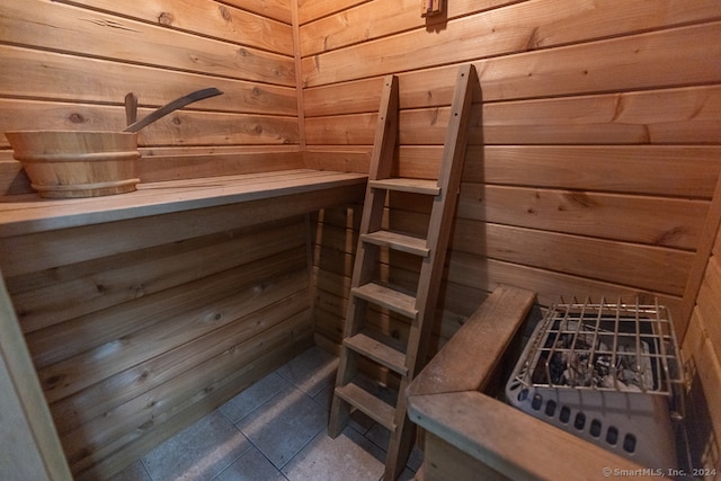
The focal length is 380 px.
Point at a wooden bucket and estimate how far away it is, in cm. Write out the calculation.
Pixel: (78, 161)
Endpoints: (12, 156), (136, 167)
Apparent size = sqrt((136 - 12)**2 + (167 - 156)**2) = 124 px
Actual size ~ 28.0 cm
Depth = focal length * actual size / apparent size = 380 * 28.0 / 124 = 85.8 cm
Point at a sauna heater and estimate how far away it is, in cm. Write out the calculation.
Pixel: (605, 379)
Endpoints: (531, 336), (679, 419)
Apparent size = sqrt((679 - 531)**2 + (419 - 336)**2) = 170 px
Actual size ~ 34.1 cm
Depth = focal length * actual size / apparent size = 380 * 34.1 / 170 = 76.2 cm
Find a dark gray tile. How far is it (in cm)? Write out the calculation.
Pixel: (284, 425)
Endpoints: (251, 442), (319, 406)
Apparent size = sqrt((319 - 251)**2 + (442 - 406)**2) = 77 px
Actual size ~ 28.7 cm
Depth = focal length * actual size / apparent size = 380 * 28.7 / 77 = 141.6 cm
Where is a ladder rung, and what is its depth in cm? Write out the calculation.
Pixel: (398, 242)
Endpoints: (361, 234), (429, 249)
Apparent size = sqrt((429 - 361)**2 + (249 - 234)**2) = 70 px
Actual size ~ 21.9 cm
Depth = focal length * actual size / apparent size = 380 * 21.9 / 70 = 118.9 cm
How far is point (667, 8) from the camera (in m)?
0.838
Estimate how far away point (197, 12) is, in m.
1.251
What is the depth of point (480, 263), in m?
1.212
